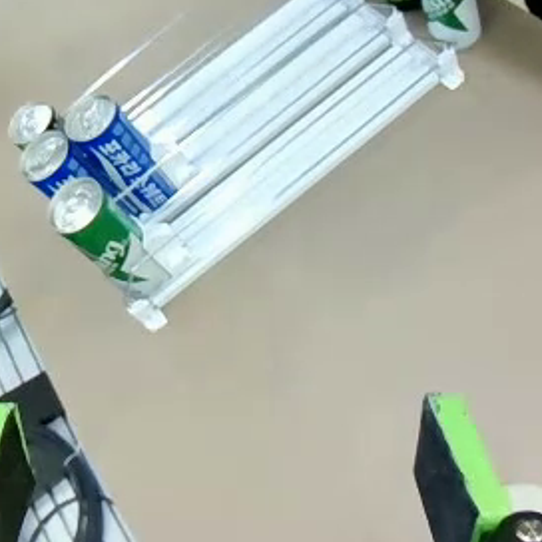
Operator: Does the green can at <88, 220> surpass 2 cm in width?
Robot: yep
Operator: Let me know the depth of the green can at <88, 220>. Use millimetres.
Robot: Maybe 559 mm.
